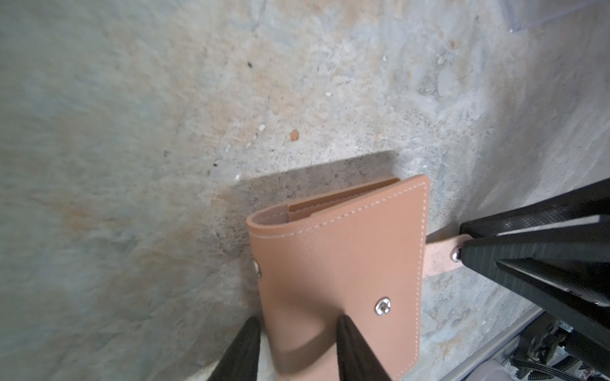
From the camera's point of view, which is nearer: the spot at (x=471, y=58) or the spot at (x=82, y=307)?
the spot at (x=82, y=307)
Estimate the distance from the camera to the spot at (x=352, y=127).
9.2 cm
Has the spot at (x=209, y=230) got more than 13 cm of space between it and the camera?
no
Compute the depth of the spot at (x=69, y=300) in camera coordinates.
6.2 cm
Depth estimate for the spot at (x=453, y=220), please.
14.1 cm
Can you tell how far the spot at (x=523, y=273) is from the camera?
11.9 cm
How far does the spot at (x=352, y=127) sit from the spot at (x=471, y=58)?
7.5 cm
